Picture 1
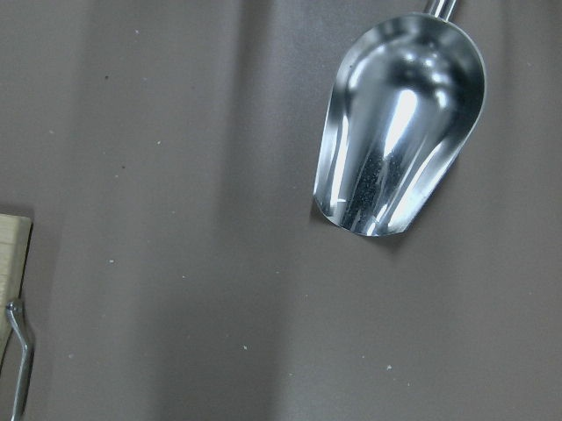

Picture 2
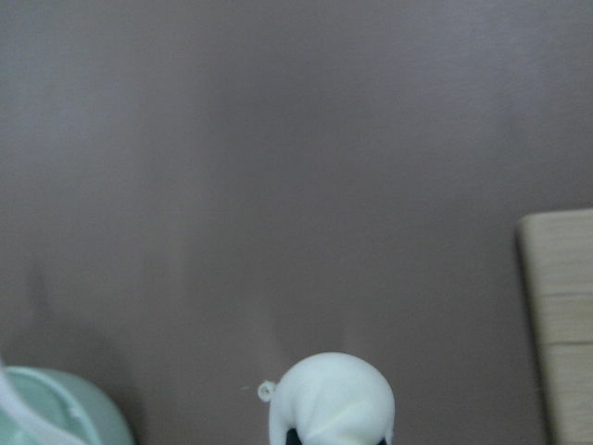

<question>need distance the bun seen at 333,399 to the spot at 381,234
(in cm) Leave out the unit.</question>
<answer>12.1</answer>
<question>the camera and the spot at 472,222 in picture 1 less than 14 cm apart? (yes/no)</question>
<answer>no</answer>
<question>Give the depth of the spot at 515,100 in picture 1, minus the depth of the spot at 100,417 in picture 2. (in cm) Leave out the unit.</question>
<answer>7.0</answer>
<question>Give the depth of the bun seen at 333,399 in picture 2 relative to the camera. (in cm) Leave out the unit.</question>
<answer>15.1</answer>
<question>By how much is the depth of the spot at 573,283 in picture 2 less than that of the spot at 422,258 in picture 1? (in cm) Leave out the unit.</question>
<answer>9.1</answer>
